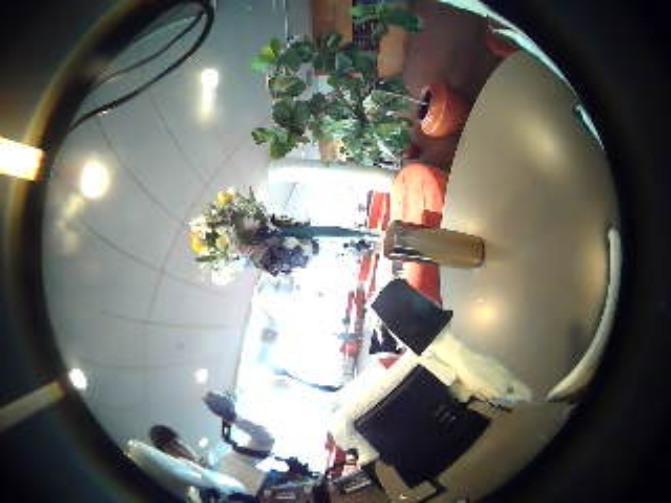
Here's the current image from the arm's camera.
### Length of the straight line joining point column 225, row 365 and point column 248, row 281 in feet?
Roughly 5.6ft.

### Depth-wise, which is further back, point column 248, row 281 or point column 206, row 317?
Point column 248, row 281.

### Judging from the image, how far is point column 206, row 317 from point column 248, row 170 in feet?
Roughly 8.2ft.

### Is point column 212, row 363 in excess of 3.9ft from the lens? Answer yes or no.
Yes.

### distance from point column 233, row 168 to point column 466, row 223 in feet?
Roughly 9.5ft.

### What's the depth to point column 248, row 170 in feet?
Roughly 8.0ft.

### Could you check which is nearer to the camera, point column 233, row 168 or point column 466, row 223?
Point column 466, row 223.

